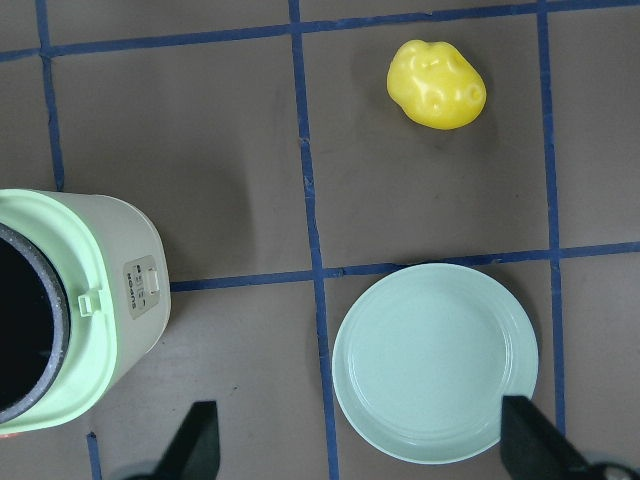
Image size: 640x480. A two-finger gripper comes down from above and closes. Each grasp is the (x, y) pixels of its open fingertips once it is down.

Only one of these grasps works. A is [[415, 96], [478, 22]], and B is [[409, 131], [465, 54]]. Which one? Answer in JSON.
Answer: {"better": "B", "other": "finger_hits_object"}

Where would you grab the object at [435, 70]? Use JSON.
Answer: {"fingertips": [[400, 126], [464, 53]]}

